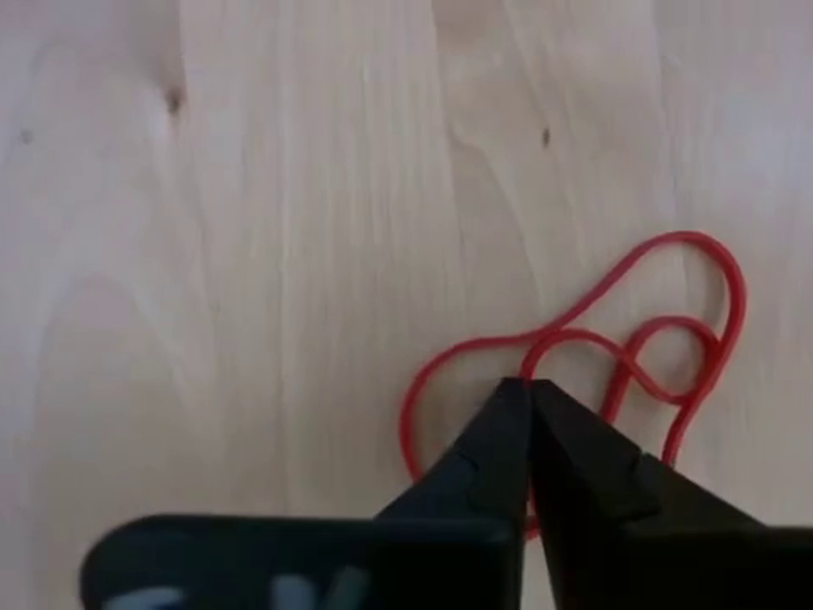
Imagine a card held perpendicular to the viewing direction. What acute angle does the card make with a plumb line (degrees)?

about 85°

